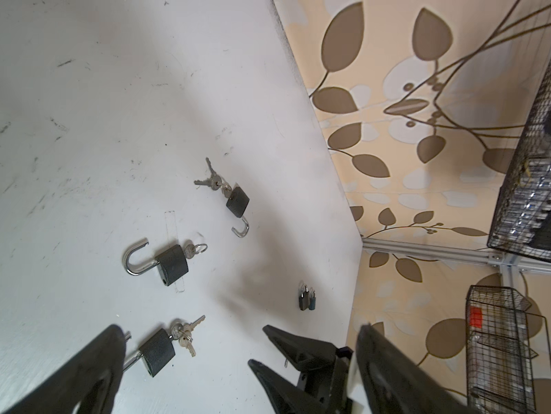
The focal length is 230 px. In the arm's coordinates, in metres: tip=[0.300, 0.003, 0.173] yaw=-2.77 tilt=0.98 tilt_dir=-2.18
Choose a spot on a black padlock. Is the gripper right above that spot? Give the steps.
Black padlock: pixel (239, 200)
Spot straight below the gripper: (89, 272)
Gap right in the picture: about 0.178 m
Gap up in the picture: about 0.062 m
Picture right, in the arm's axes = (cos(yaw), sin(yaw)) = (cos(-2.77), sin(-2.77)) = (-0.932, -0.363)
Picture up, in the arm's axes = (-sin(yaw), cos(yaw)) = (0.363, -0.932)
Move = gap right * picture right + gap up * picture up = 0.178 * (-0.932, -0.363) + 0.062 * (0.363, -0.932) = (-0.143, -0.122) m
Goal = tip + move = (0.300, 0.003) + (-0.143, -0.122) = (0.157, -0.119) m
Distance to move = sqrt((-0.143)^2 + (-0.122)^2) = 0.188 m
Lined up (within 0.02 m)? 0.188 >= 0.02, so no
